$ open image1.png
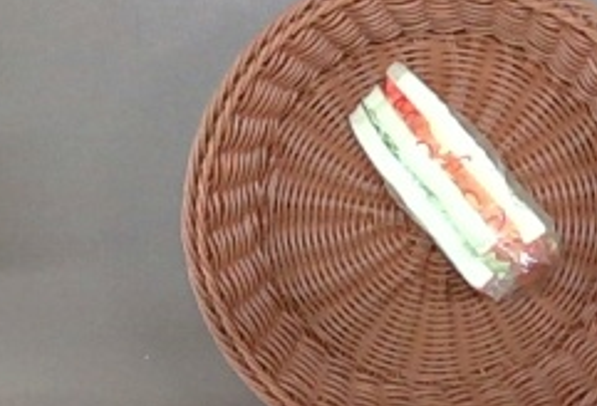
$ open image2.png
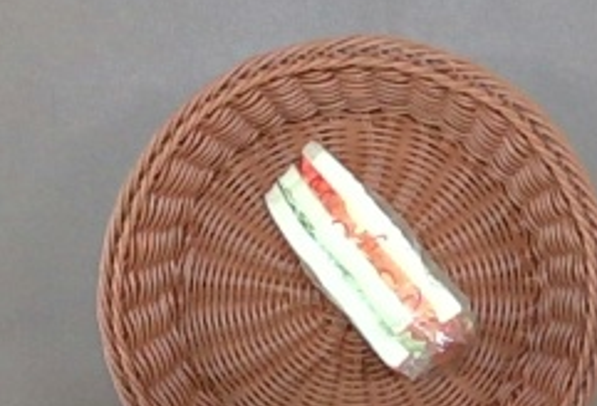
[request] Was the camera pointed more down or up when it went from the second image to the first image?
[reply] down
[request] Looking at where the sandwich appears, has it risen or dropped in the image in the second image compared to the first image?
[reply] dropped
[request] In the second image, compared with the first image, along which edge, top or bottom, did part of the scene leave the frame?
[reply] bottom
